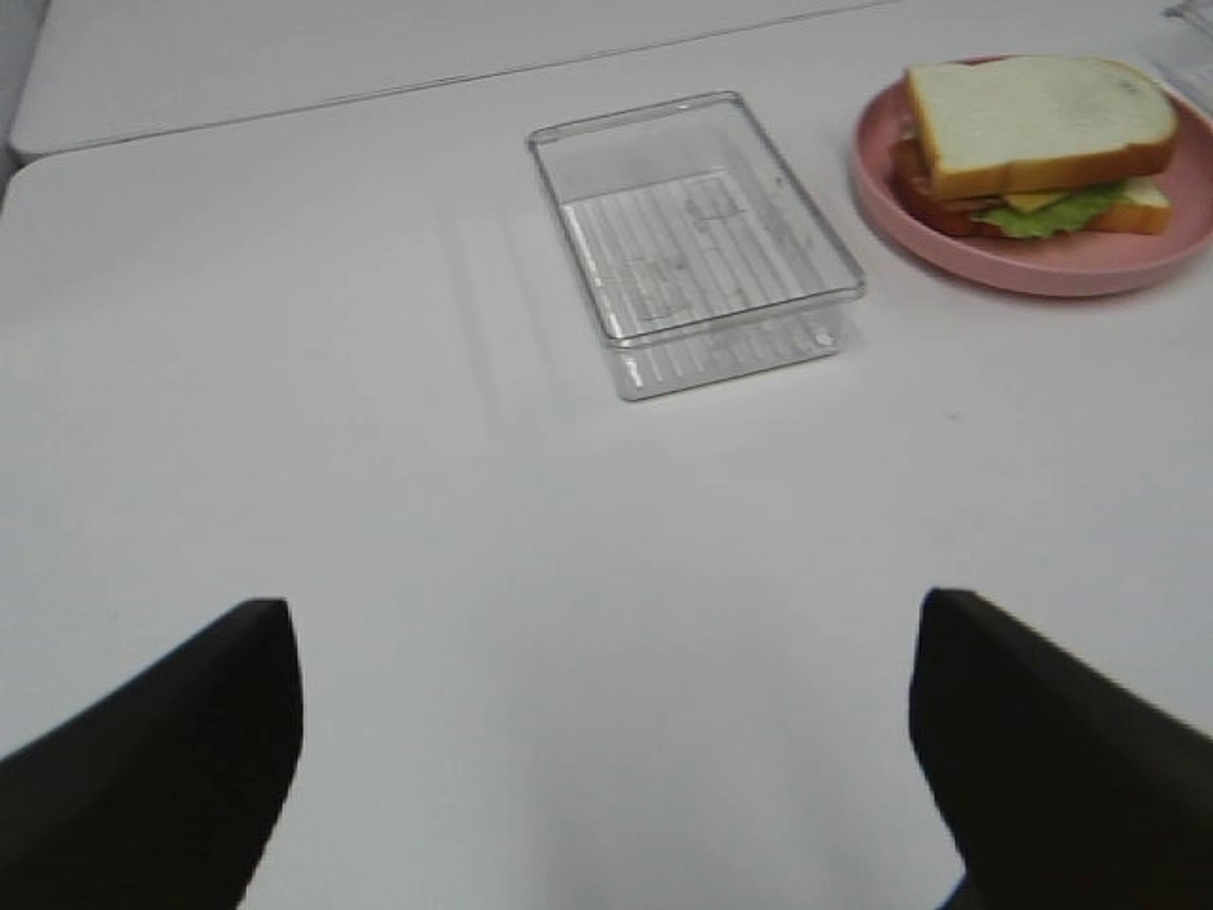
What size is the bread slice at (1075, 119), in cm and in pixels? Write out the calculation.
Physical span ≈ 13.3 cm
Edge pixels: (918, 133), (1173, 111)
Apparent span = √((1173 - 918)² + (133 - 111)²) = 256 px
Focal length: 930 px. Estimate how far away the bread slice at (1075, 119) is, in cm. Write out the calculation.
Distance = focal length · physical span / apparent span = 930 · 13.3 / 256 = 48.3 cm
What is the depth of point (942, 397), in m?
0.467
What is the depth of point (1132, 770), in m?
0.077
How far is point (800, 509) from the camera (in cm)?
42.8
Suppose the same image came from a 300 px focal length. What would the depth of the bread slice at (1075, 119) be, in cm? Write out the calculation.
Distance = focal length · physical span / apparent span = 300 · 13.3 / 256 = 15.6 cm
